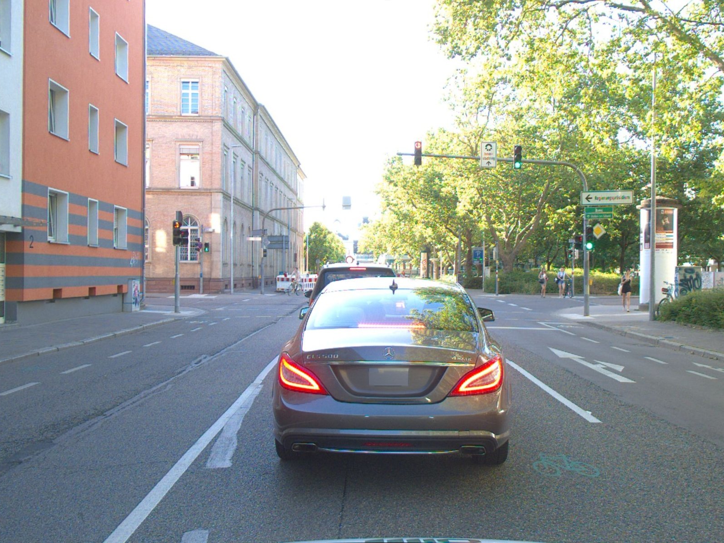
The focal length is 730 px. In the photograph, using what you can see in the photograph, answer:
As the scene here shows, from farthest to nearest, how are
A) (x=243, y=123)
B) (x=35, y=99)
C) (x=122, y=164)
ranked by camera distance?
1. (x=243, y=123)
2. (x=122, y=164)
3. (x=35, y=99)

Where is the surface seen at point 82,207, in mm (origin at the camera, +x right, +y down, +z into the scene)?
(-8160, -1781, 21616)

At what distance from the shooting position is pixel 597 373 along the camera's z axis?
36.9 feet

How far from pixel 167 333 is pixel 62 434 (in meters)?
11.5

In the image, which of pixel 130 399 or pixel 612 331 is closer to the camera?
pixel 130 399

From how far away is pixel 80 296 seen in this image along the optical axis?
70.8ft

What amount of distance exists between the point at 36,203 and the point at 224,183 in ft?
91.2

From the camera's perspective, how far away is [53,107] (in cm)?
2066

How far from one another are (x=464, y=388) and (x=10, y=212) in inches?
610

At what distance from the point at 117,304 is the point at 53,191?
6315 millimetres

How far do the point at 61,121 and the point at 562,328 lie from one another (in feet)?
49.8

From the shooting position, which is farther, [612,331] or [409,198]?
[409,198]

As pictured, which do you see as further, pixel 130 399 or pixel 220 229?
pixel 220 229

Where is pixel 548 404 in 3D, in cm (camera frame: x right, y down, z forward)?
(217, 148, 848)

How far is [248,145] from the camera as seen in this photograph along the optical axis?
53304 millimetres

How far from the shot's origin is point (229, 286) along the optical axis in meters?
46.9

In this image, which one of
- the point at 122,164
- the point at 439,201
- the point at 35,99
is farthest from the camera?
the point at 439,201

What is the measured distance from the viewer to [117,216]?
2553 cm

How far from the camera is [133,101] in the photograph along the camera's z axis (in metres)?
26.2

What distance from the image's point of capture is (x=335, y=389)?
5012 millimetres

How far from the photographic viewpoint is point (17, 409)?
8464 mm

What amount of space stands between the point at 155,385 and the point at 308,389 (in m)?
5.71

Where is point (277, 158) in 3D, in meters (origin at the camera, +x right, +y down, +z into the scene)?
(-8.01, -10.20, 69.25)
